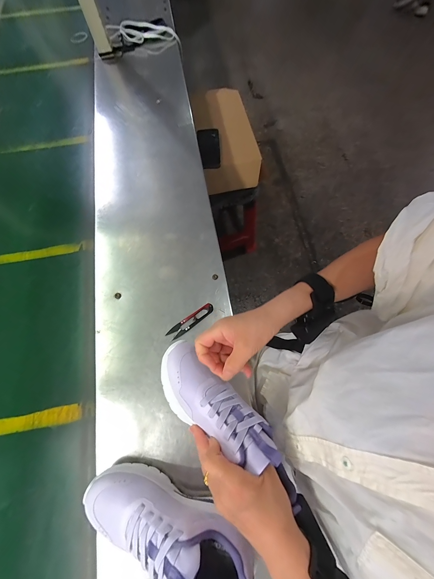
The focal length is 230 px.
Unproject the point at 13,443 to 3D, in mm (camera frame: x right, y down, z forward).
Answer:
(-355, 269, 397)

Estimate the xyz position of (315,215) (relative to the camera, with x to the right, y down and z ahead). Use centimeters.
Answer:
(56.0, -42.2, 129.1)

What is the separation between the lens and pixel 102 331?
1.418 feet

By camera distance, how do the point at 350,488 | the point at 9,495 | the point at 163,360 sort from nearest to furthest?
1. the point at 350,488
2. the point at 163,360
3. the point at 9,495

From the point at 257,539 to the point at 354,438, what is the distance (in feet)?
0.500

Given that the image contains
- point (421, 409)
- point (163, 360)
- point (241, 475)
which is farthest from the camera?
point (163, 360)

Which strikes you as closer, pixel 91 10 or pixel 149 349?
pixel 149 349

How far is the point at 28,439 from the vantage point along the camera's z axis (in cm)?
39.9

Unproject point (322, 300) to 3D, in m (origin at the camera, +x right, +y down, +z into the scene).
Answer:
(0.142, 0.015, 0.308)

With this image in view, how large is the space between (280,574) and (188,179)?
2.120 ft

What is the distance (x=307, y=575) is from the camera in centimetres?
21.6

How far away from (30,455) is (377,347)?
1.829 feet

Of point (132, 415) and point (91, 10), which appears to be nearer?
point (132, 415)

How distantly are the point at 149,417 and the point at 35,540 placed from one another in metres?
0.244

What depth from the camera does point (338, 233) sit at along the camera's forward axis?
126.1 cm

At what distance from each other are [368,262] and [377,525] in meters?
0.275

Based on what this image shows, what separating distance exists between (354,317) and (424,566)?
0.273 metres

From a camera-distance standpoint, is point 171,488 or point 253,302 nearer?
point 171,488

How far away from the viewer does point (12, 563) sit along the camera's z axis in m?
0.346

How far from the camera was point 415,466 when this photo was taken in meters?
0.169

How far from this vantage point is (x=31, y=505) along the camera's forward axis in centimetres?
36.7

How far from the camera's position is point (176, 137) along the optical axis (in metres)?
0.575

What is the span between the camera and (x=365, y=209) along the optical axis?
1.256 meters
